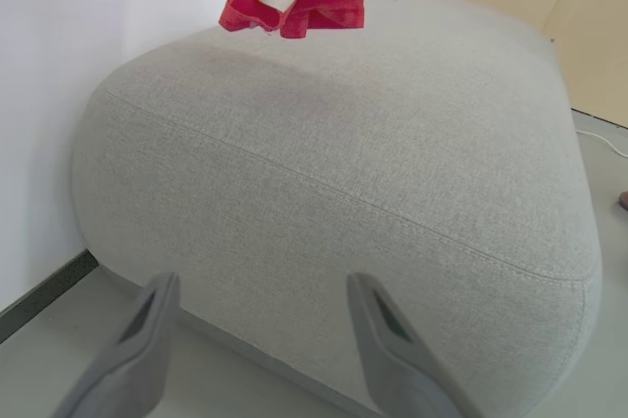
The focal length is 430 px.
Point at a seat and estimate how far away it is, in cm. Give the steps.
Pixel: (342, 150)
Endpoints: (133, 59), (600, 302)
Size in the image = sqrt((600 - 133)^2 + (302 - 59)^2) = 526 px
Physical size ≈ 51.8 cm
Distance = focal length * physical size / size in the image = 430 * 51.8 / 526 = 42.3 cm
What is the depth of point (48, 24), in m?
0.43
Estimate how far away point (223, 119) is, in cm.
41.2
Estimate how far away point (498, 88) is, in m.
0.55
